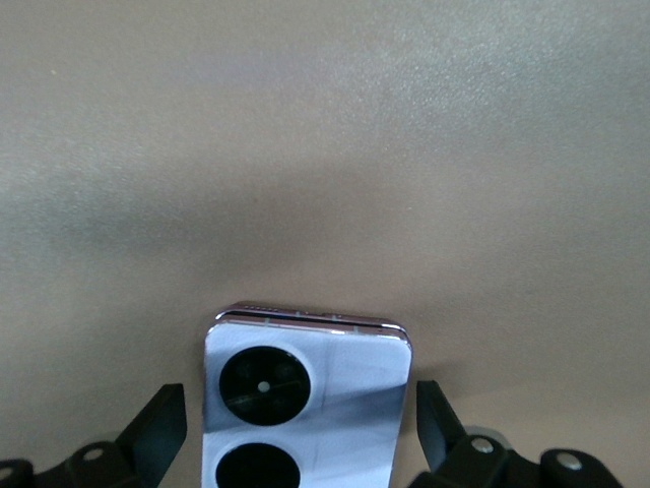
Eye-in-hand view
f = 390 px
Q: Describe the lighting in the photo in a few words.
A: dim, with soft shadows
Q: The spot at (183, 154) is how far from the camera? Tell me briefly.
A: That's 137 mm.
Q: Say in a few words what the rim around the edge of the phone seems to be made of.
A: shiny metal
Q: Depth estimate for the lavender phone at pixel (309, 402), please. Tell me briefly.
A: Its depth is about 141 mm.
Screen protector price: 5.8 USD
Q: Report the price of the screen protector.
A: 5.8 USD
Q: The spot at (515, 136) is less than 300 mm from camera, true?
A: Yes.
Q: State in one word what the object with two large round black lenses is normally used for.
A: communication
